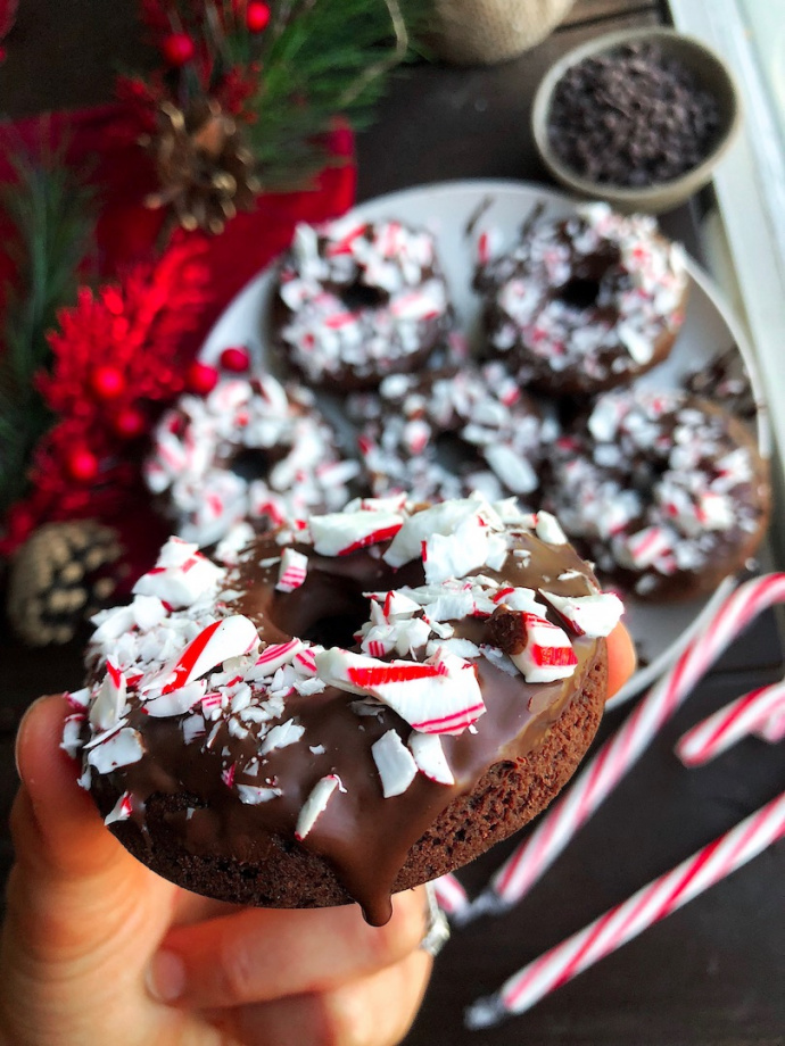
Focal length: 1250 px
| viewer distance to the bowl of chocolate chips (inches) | 18.7 |
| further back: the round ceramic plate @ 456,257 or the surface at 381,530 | round ceramic plate @ 456,257 |
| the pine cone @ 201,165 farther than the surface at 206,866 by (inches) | 6.4 |
